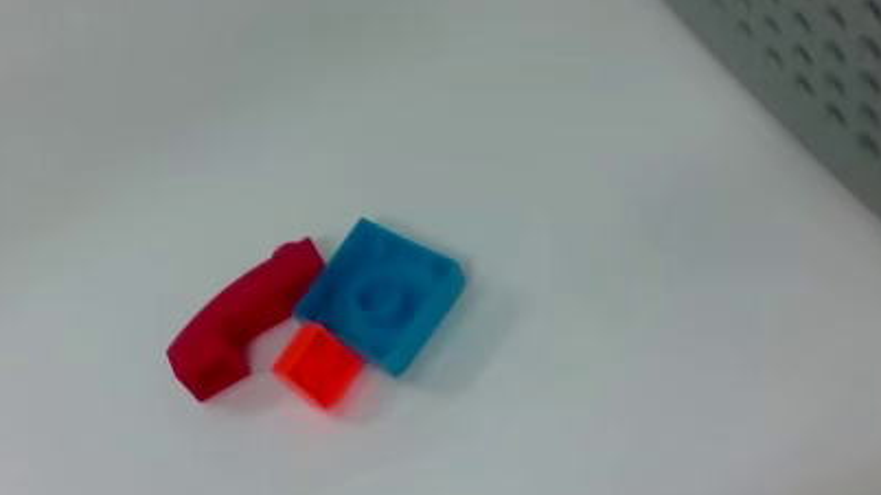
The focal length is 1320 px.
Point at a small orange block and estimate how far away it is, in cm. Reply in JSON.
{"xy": [321, 364], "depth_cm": 33.0}
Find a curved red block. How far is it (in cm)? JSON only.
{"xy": [239, 320], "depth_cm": 34.5}
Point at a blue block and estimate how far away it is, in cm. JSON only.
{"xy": [380, 294], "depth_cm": 33.6}
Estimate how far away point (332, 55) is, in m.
0.40
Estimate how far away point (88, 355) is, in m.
0.37
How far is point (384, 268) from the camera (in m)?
0.34
